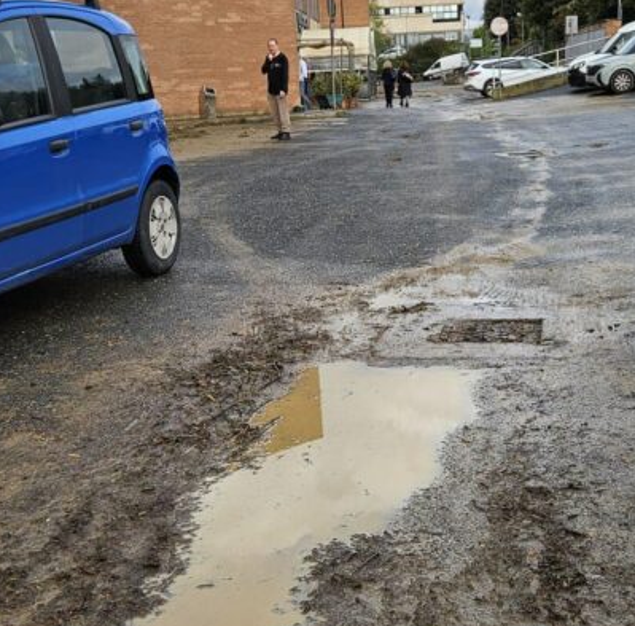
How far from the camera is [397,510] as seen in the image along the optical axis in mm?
3536

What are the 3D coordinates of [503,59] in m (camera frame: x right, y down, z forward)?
(7.56, -10.25, 43.30)

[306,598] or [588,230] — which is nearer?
[306,598]

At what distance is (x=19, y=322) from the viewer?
660cm

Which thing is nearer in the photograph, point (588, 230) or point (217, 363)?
point (217, 363)

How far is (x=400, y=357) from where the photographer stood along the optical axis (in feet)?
17.8

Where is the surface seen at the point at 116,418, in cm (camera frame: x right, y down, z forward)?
(-87, 46, 472)

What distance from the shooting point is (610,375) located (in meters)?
4.86

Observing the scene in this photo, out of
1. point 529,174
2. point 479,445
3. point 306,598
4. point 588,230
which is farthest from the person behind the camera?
point 529,174

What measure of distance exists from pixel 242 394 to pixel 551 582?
2.30 meters

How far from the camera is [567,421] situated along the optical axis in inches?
168

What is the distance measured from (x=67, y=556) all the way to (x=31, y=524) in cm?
32

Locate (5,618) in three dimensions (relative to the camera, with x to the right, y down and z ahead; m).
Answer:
(-0.85, 0.84, 2.98)

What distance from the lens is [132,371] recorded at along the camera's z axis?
546 cm

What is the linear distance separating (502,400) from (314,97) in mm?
40091

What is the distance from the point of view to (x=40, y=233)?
20.4ft

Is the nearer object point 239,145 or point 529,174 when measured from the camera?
point 529,174

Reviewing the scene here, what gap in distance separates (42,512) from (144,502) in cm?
34

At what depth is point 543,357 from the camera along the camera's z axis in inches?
206

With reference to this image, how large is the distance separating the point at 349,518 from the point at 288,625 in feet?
2.30

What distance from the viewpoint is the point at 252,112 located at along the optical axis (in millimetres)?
30627

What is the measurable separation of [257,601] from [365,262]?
528 cm

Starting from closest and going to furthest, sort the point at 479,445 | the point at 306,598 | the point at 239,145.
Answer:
the point at 306,598, the point at 479,445, the point at 239,145
